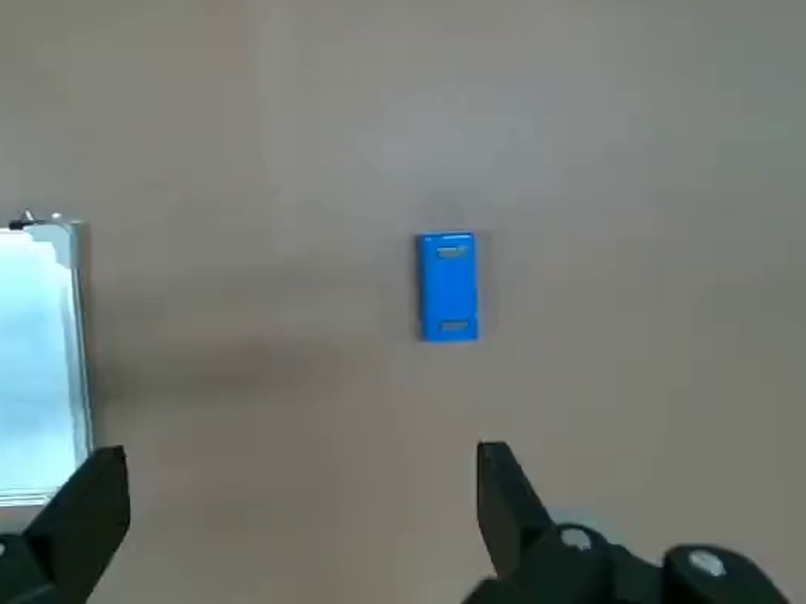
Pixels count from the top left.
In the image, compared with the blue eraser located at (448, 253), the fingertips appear lower.
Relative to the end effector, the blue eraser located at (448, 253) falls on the right.
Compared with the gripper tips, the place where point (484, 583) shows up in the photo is lower.
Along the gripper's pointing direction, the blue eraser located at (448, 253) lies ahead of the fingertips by 42.6 centimetres.
